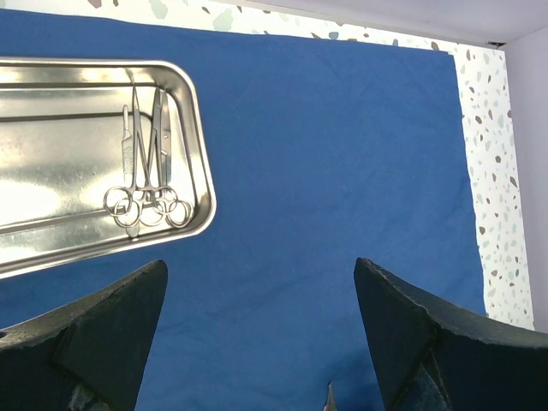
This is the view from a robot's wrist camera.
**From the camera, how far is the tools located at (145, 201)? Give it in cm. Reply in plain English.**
Somewhere near 32.6 cm.

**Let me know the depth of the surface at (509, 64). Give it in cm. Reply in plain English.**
67.3 cm.

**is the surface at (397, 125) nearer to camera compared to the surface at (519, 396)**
no

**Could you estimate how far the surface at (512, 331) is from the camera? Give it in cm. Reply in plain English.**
Maybe 7.0 cm.

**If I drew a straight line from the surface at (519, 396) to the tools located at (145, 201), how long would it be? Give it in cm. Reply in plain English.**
My estimate is 32.2 cm.

